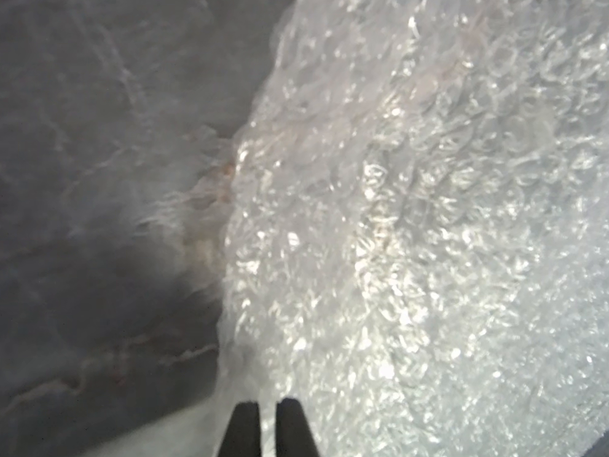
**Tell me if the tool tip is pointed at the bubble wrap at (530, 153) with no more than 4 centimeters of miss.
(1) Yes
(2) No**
2

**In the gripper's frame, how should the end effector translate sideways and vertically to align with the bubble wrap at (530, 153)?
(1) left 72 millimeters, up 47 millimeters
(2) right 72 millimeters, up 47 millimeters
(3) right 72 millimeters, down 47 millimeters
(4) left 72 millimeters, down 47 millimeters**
2

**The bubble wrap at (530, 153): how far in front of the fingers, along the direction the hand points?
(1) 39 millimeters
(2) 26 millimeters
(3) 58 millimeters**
1

